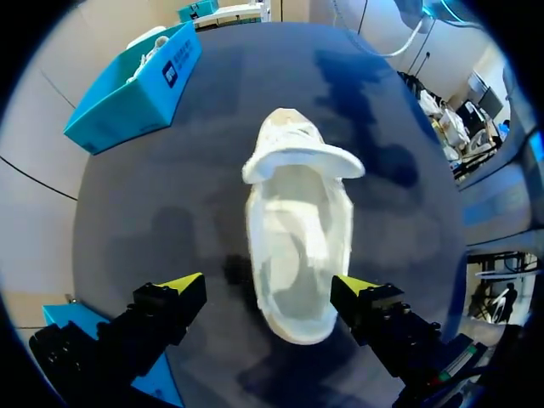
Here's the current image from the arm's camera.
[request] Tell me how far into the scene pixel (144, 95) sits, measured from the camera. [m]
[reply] From the lens, pixel (144, 95) is about 0.204 m away.
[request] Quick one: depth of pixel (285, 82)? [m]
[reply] Pixel (285, 82) is at a depth of 0.321 m.
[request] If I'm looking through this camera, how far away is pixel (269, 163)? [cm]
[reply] The distance between the lens and pixel (269, 163) is 10.3 cm.
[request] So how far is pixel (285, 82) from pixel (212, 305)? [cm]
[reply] Pixel (212, 305) lies at a distance from pixel (285, 82) of about 43.9 cm.
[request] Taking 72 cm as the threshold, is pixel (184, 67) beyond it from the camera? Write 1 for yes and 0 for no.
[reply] 0
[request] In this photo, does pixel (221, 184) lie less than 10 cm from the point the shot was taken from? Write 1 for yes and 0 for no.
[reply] 0
